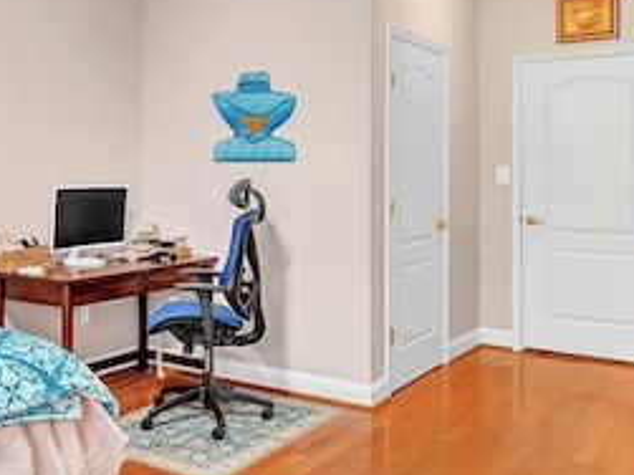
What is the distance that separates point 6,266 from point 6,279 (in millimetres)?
64

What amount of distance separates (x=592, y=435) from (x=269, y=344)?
1639 mm

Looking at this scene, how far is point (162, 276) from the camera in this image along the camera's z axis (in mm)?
3898

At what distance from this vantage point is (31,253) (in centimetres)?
377

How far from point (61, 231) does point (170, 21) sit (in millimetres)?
1517

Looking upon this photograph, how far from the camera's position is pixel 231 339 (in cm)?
363

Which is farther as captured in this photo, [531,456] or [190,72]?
[190,72]

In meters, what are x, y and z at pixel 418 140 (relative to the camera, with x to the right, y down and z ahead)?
(0.56, -0.59, 4.57)

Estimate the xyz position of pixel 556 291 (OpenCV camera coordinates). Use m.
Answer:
(1.51, 0.33, 5.28)

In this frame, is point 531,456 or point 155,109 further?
point 155,109

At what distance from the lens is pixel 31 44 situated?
3.85 metres

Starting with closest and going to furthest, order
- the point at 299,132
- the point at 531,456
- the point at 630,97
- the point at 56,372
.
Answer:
the point at 56,372 < the point at 531,456 < the point at 299,132 < the point at 630,97

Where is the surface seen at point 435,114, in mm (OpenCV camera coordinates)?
(697, -766, 4775)

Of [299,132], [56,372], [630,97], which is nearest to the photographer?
[56,372]

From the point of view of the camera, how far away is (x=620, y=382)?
471 centimetres

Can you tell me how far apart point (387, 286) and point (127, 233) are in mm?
1610

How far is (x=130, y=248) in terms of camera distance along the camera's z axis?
430 cm

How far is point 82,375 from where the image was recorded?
222cm

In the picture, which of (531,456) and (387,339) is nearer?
(531,456)

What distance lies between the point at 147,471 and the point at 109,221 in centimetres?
163

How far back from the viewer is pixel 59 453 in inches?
84.3

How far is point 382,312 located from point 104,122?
1.95m

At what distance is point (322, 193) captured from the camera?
13.6 ft
